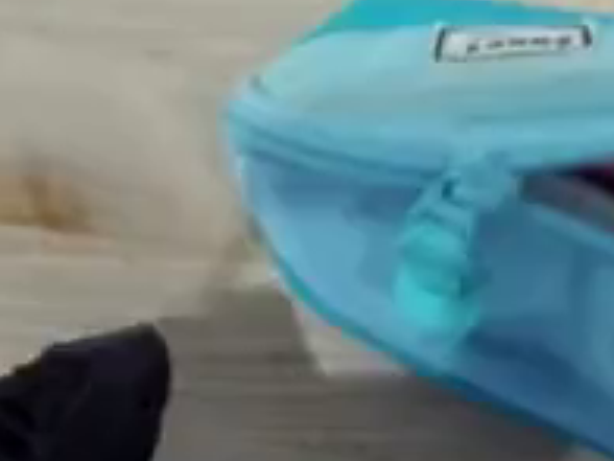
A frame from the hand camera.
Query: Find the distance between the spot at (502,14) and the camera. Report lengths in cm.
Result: 24.9
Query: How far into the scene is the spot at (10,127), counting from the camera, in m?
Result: 0.297
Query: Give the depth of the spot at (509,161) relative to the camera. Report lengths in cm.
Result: 19.9
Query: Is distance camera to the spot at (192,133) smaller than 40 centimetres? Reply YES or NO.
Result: YES.
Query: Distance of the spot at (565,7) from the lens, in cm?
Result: 27.4
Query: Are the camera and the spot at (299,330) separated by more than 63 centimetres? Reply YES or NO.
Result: NO.
